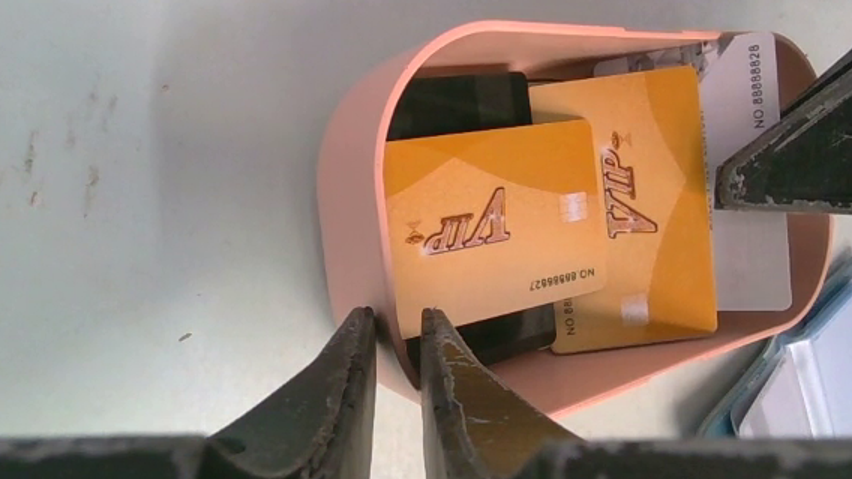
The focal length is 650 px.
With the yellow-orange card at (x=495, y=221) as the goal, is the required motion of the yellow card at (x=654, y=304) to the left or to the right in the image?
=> left
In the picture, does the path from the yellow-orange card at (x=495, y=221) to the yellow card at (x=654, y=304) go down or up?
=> down
